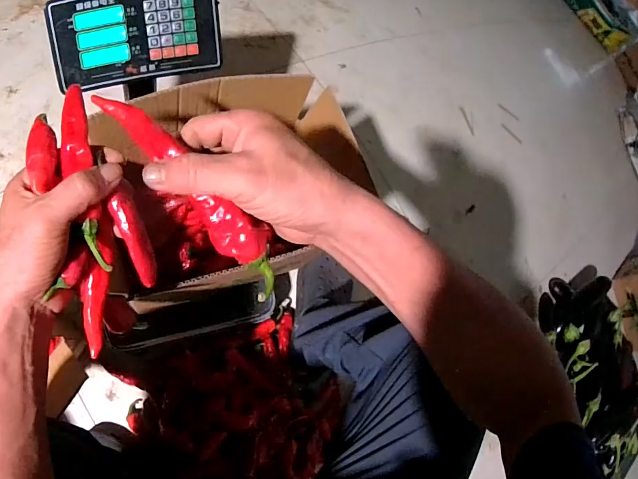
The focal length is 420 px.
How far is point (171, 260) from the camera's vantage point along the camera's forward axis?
22.02 inches

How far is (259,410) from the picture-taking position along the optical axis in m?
0.634

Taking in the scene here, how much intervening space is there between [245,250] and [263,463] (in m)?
0.524

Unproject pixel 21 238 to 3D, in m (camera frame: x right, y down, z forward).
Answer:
(-0.176, -0.006, 0.207)

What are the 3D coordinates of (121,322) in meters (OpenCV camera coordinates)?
(-0.157, 0.065, 0.305)

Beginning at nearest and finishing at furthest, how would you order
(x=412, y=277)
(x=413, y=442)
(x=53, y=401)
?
(x=412, y=277) < (x=413, y=442) < (x=53, y=401)

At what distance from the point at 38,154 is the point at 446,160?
0.963 m

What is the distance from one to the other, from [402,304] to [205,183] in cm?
15.9

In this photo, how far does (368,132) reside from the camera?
3.166ft

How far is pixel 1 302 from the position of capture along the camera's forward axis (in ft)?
0.681

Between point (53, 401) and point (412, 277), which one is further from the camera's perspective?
point (53, 401)

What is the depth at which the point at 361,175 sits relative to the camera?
0.491m

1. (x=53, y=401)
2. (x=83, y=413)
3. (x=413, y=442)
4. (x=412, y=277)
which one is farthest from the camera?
(x=83, y=413)

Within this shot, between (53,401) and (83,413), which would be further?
(83,413)

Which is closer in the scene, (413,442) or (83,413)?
(413,442)

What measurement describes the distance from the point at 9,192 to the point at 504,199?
1.103m

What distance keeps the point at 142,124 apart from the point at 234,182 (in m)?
0.071

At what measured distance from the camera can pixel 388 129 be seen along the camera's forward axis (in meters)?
0.989

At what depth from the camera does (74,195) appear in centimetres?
21.8

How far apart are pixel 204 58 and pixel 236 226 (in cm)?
40.2

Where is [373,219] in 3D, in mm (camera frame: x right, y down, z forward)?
(35, -13, 268)

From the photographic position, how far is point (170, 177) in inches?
9.31

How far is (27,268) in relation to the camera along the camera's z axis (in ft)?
0.692
